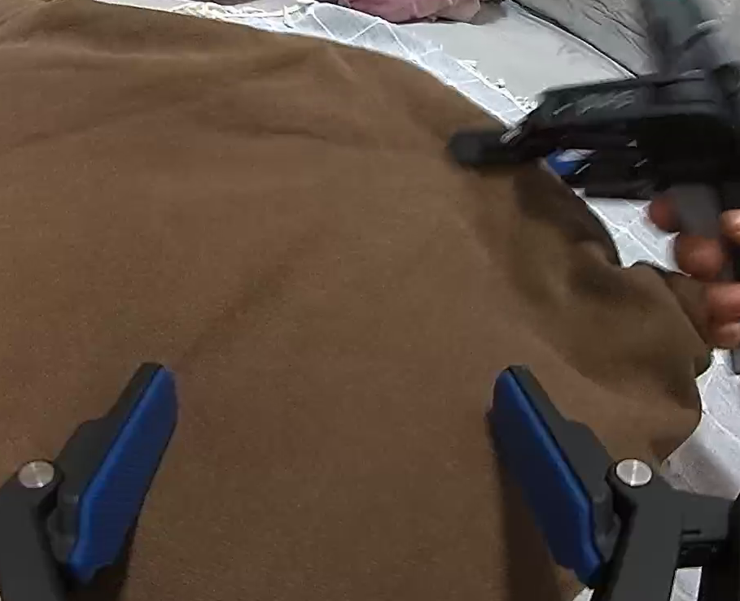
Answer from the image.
(1) How far off is the spot at pixel <511, 167> from the spot at pixel <204, 328>?
A. 17 centimeters
B. 26 centimeters
Solution: A.
(2) Find the distance between the spot at pixel <664, 350> and the camera.
A. 25 centimeters
B. 36 centimeters
C. 17 centimeters
Solution: C.
(3) Is the camera more than 9.2 centimeters away from the spot at pixel <427, 144>?
A. Yes
B. No
Solution: A.
(4) So is the spot at pixel <352, 428> further from the camera than 20 centimeters, would you say?
A. No
B. Yes
Solution: A.
(5) Okay, the spot at pixel <511, 167> versus the spot at pixel <445, 545>: which one's closer to the camera?
A. the spot at pixel <445, 545>
B. the spot at pixel <511, 167>
Solution: A.
(6) distance camera the spot at pixel <204, 328>
A. 5 centimeters
B. 13 centimeters
C. 3 centimeters
D. 8 centimeters
Solution: B.
(7) Looking at this photo, what's the depth of the spot at pixel <718, 154>?
A. 17 centimeters
B. 28 centimeters
C. 10 centimeters
Solution: A.
